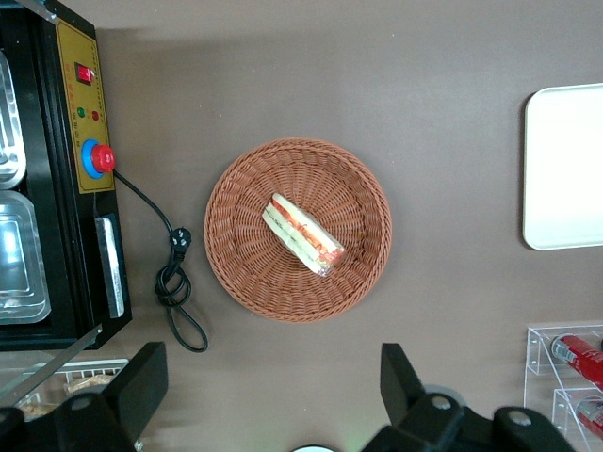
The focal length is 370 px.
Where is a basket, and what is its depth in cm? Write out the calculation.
Position in the image: (317, 174)
Endpoints: (204, 230), (391, 230)
Apparent size = 391 − 204 = 187 px
Actual size ≈ 28.9 cm
Depth = focal length × actual size ÷ apparent size = 370 × 28.9 ÷ 187 = 57.2 cm
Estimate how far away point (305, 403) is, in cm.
68.3
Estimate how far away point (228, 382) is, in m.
0.676
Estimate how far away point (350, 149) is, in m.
0.601
